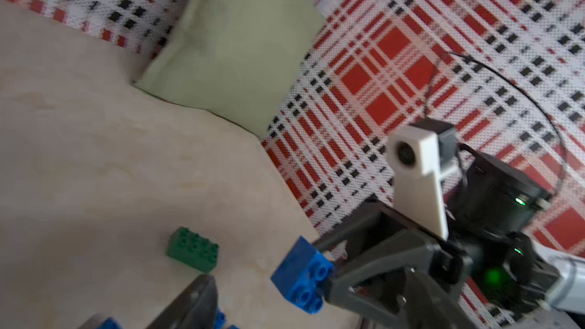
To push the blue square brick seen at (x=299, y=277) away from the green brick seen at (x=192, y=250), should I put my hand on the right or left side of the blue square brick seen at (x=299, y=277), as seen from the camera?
left
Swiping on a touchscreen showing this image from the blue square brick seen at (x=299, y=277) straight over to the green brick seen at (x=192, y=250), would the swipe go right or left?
left
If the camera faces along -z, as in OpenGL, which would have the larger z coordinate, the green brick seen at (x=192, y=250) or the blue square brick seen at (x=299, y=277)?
the blue square brick
